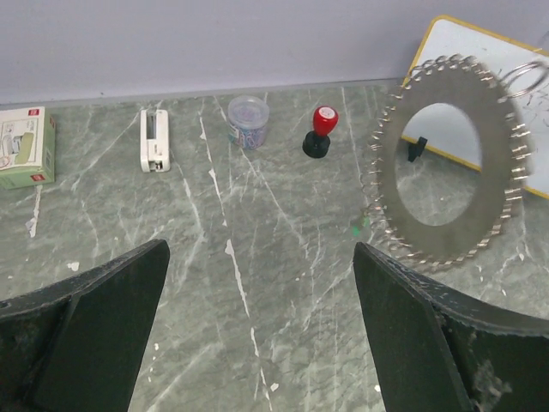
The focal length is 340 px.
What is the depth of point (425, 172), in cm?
54.2
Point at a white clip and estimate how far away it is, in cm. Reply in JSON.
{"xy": [155, 129], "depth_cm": 47.4}
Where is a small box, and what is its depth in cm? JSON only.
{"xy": [27, 129], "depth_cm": 43.0}
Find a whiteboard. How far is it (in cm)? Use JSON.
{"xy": [449, 132], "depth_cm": 53.3}
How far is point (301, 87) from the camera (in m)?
0.620
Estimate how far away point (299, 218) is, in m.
0.459
